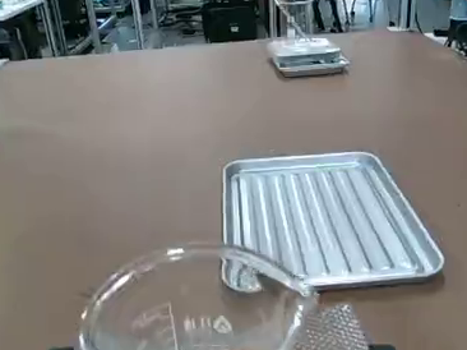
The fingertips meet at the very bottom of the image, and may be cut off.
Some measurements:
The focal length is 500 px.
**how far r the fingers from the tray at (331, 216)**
37.6cm

